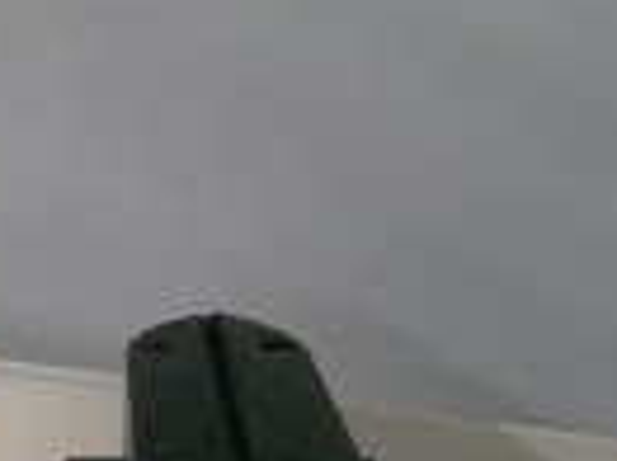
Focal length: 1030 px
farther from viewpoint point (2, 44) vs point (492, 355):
Point (2, 44).
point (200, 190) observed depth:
15.7 centimetres.
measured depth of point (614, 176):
15.4 centimetres.
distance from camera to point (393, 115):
16.0 centimetres.
